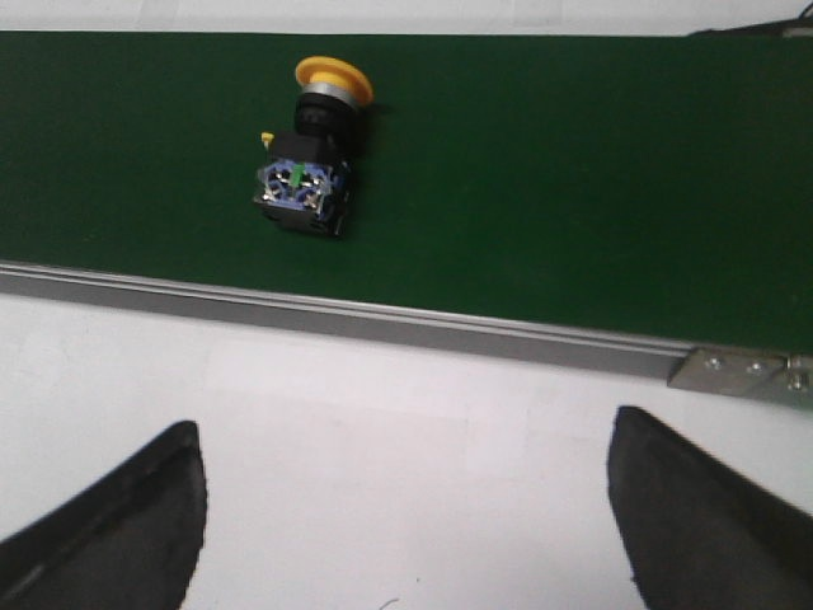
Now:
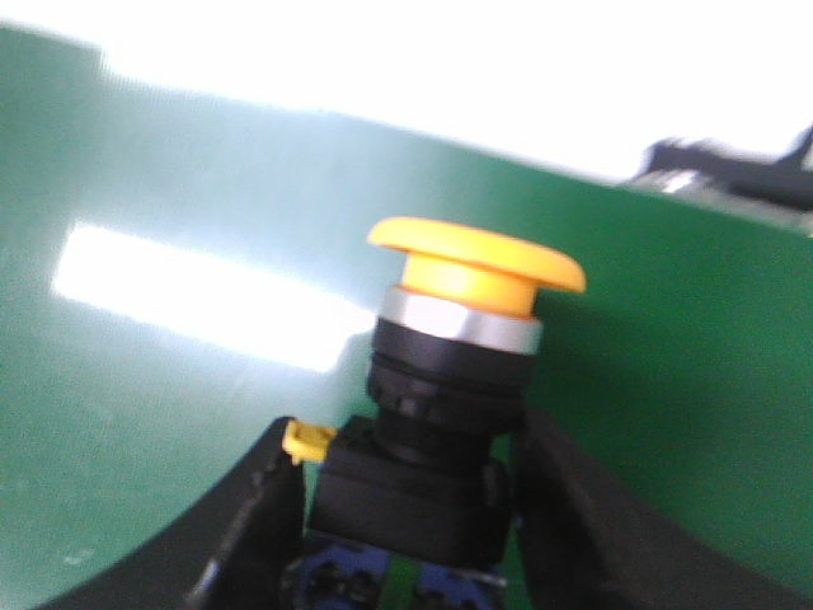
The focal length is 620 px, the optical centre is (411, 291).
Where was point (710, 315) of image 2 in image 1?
[714, 87]
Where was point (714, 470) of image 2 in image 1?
[734, 164]
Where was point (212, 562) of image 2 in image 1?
on the gripper
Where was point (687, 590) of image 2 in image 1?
on the gripper
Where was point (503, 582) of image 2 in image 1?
on the gripper
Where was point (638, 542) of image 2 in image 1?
on the gripper
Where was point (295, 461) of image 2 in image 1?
on the gripper
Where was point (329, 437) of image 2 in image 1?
on the gripper
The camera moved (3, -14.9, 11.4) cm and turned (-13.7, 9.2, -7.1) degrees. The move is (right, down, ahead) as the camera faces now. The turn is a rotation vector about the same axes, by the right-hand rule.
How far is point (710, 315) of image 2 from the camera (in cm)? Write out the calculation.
Same point in image 1: (714, 87)
Lens distortion: small
Corrected for the turn = (714, 87) rotated by (13.7, -9.2, 7.1) degrees = (655, -37)
Disparity in y = -37 - 315 = -352 px
Pixels from centre = -37 - 291 = -328 px
Depth = (focal length * move down - pixels from centre * move ahead) / disparity = (620 * (-14.9) - (-328) * 11.4) / (-352) = (-9238 - (-3739.2)) / (-352) = -5498.8 / (-352) = 15.6 cm
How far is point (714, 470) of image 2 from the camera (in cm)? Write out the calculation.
Same point in image 1: (734, 164)
Lens distortion: small
Corrected for the turn = (734, 164) rotated by (13.7, -9.2, 7.1) degrees = (656, 50)
Disparity in y = 50 - 470 = -420 px
Pixels from centre = 50 - 291 = -241 px
Depth = (focal length * move down - pixels from centre * move ahead) / disparity = (620 * (-14.9) - (-241) * 11.4) / (-420) = (-9238 - (-2747.4)) / (-420) = -6490.6 / (-420) = 15.5 cm
